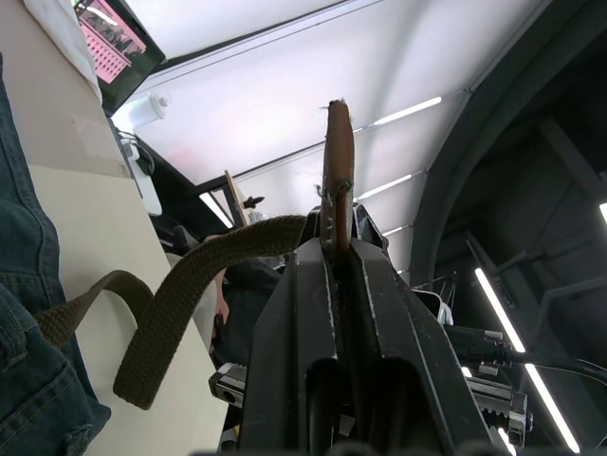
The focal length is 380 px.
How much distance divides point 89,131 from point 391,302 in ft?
1.75

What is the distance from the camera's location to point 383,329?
0.206 ft

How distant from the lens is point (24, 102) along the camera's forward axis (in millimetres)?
354

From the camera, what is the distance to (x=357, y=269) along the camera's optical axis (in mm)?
76

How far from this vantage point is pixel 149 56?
806 millimetres

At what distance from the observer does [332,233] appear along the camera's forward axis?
0.277 ft

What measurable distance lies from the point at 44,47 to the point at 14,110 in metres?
0.17

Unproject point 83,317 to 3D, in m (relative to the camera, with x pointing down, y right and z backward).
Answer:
(0.074, -0.178, -0.302)

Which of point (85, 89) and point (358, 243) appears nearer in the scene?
point (358, 243)

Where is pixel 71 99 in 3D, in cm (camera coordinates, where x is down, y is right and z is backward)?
(-16.2, -29.5, -47.3)

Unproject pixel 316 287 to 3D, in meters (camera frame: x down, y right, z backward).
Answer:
(0.011, 0.003, -0.070)

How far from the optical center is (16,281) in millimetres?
241

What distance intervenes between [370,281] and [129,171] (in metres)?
0.58

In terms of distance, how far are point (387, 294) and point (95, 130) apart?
55.1 centimetres

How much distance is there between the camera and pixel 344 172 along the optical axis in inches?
3.11

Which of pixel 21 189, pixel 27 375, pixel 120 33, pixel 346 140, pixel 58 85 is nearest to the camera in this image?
pixel 346 140

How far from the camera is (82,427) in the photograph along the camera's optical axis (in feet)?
0.74

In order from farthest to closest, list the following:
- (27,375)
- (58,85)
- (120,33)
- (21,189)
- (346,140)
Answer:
(120,33) → (58,85) → (21,189) → (27,375) → (346,140)

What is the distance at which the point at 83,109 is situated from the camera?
0.50 meters

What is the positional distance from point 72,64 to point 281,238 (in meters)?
0.53

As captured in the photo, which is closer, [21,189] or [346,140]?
[346,140]

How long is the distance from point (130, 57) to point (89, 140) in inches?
15.71

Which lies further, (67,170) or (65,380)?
(67,170)
